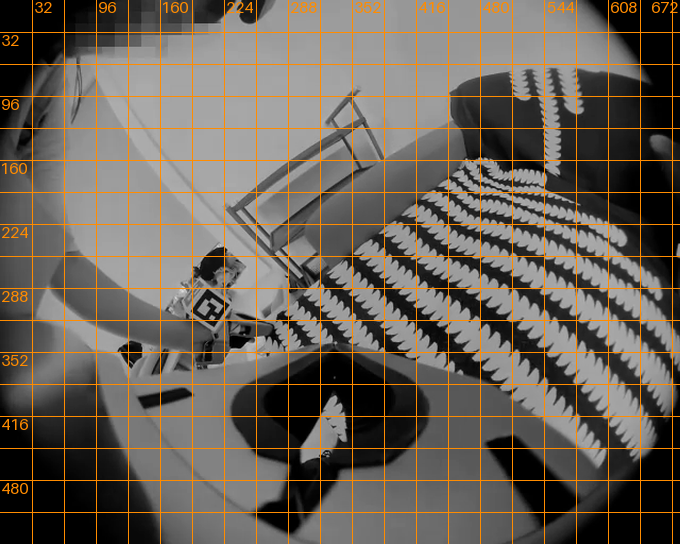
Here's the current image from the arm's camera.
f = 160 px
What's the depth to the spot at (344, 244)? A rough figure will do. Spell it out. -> Thirty-seven centimetres.
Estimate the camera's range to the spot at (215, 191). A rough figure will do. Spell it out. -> Seventy-three centimetres.
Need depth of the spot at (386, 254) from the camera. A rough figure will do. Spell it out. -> Thirty-two centimetres.
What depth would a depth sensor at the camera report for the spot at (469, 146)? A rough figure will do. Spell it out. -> Thirty-two centimetres.
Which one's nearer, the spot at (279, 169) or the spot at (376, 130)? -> The spot at (279, 169).
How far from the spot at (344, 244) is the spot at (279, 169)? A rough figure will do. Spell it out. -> Forty-four centimetres.
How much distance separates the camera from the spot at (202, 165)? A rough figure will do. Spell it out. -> Sixty-four centimetres.
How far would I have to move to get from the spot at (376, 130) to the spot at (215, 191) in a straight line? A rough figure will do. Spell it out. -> Ninety-five centimetres.
